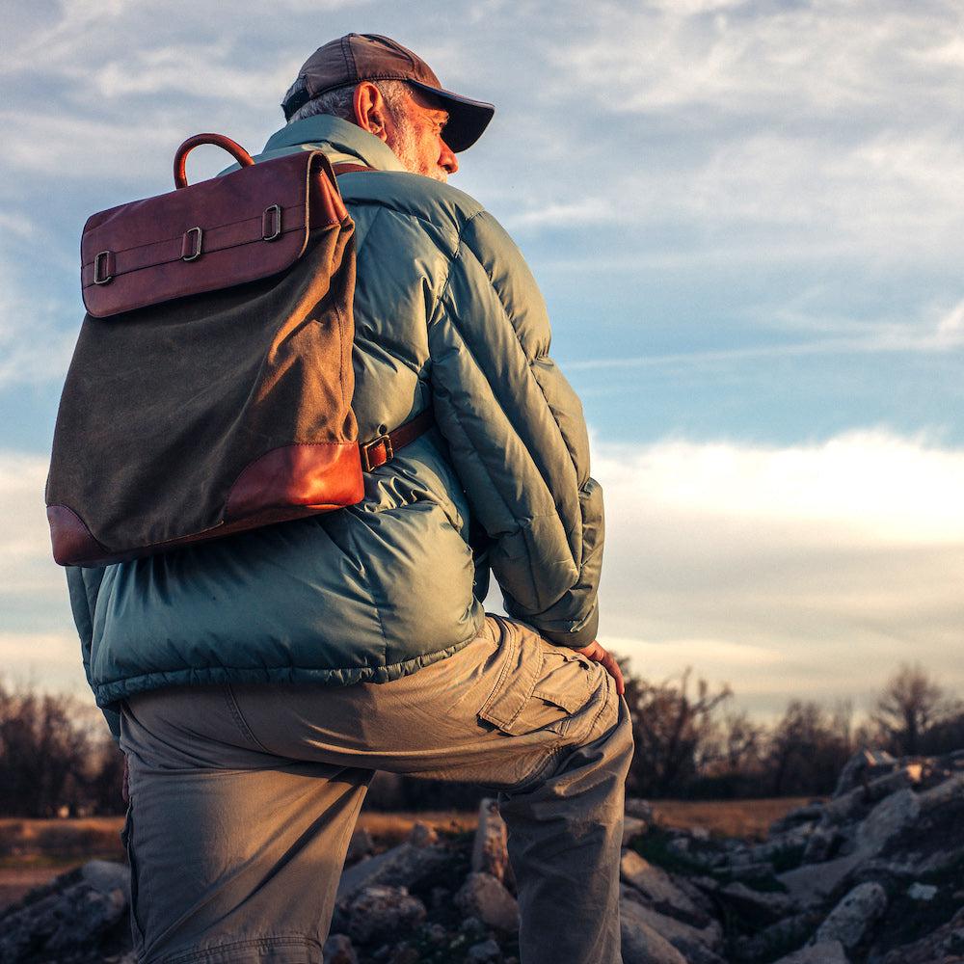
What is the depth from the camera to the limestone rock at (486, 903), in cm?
496.5
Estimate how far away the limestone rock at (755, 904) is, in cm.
540.6
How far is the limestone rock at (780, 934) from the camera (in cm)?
501.2
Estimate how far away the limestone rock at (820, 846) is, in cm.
643.0
